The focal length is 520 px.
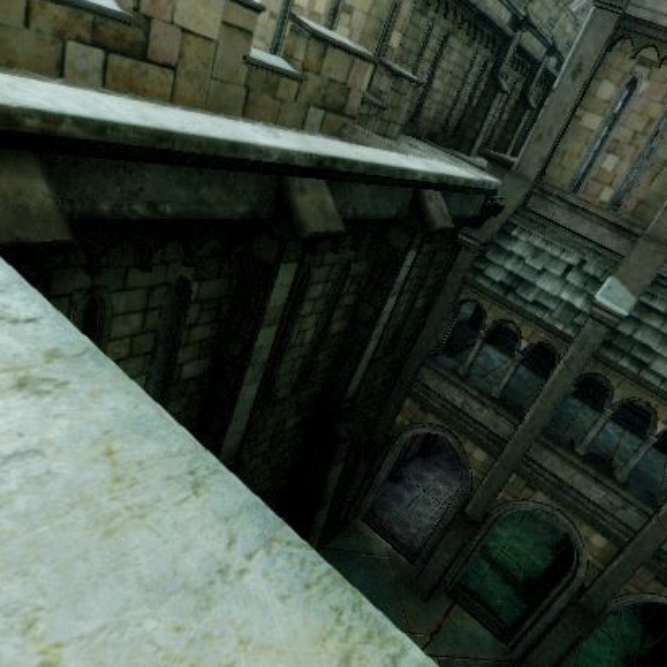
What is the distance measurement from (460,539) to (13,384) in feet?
42.8

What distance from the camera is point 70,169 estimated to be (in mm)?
4130

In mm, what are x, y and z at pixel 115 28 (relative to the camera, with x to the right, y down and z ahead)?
(-2948, -4154, 7513)

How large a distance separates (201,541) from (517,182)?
12.1 meters

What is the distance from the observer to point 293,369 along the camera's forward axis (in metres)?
9.00

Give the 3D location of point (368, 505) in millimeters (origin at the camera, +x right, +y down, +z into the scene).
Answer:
(1092, 5241, 15367)

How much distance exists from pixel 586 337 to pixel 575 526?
14.8ft

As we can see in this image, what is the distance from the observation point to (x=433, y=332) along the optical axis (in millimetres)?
12449

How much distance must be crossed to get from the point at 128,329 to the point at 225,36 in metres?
5.71

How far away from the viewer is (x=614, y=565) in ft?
35.3

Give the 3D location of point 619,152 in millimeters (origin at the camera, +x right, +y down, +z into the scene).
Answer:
(6053, -3779, 10735)

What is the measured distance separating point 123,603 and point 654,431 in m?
11.7

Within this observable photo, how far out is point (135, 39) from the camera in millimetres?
7780

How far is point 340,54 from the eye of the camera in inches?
430

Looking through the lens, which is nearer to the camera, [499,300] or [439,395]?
[499,300]

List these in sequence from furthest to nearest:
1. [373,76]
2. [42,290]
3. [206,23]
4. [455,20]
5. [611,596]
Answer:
[455,20] > [373,76] > [611,596] > [206,23] > [42,290]

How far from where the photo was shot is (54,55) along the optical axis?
7.14 metres

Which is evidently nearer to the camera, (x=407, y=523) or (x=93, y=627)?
(x=93, y=627)

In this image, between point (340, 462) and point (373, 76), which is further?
point (373, 76)

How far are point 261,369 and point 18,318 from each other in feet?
18.6

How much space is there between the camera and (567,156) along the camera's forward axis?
448 inches

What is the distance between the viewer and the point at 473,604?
14120 millimetres

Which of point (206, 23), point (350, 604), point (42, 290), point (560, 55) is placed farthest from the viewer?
point (560, 55)
